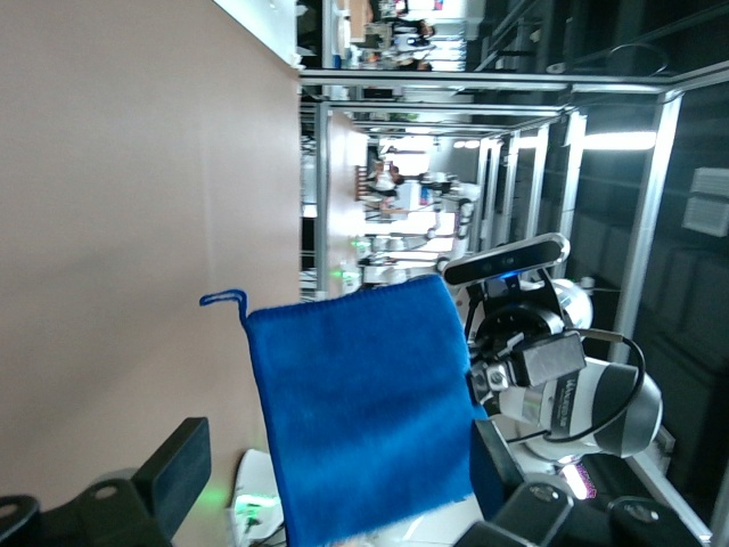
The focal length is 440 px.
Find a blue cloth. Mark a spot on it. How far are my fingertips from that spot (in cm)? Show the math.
Where the fingertips would meet: pixel (340, 445), depth ≈ 16.4 cm
Blue cloth: pixel (370, 413), depth ≈ 22.1 cm
Ahead = object depth − fingertip depth = 22.1 − 16.4 = 5.7 cm
Right of the fingertips ≈ 1.2 cm
Down from the fingertips ≈ 0.5 cm
Total distance = √(ahead² + right² + down²) = √(5.7² + 1.2² + 0.5²) = 5.8 cm
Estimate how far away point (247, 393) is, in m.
1.049
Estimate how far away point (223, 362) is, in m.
0.885
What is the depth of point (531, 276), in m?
0.359
